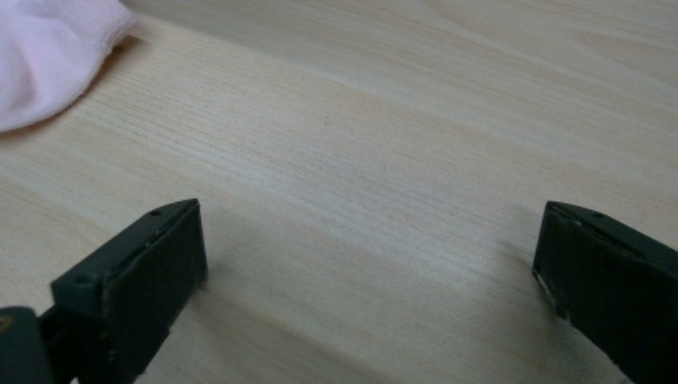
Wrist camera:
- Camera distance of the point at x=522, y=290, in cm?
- 9.5 centimetres
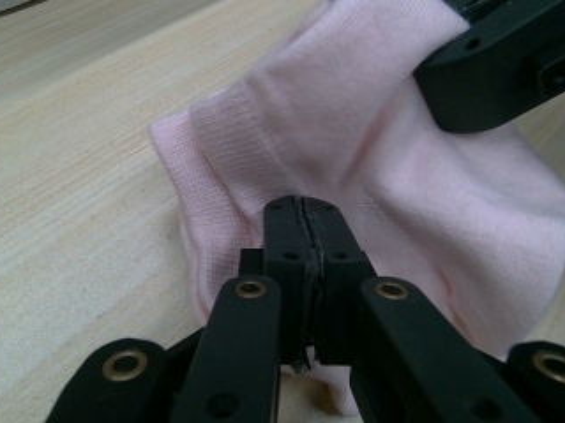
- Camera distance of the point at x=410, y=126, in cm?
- 8.1 centimetres
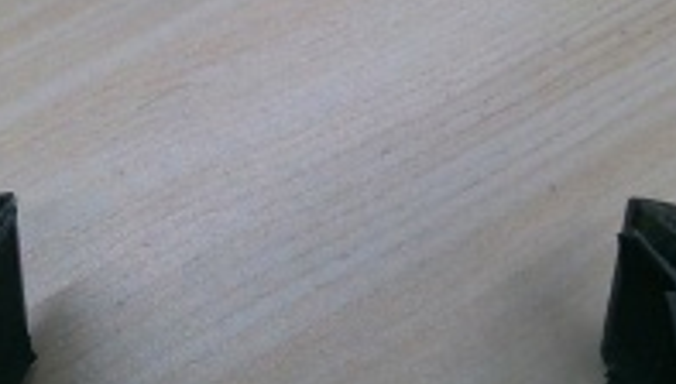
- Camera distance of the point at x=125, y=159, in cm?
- 11.4 centimetres
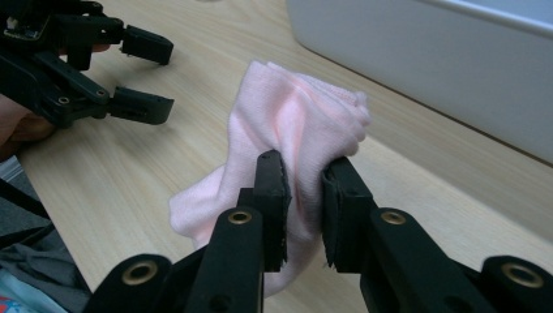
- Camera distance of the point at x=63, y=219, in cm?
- 20.1 centimetres
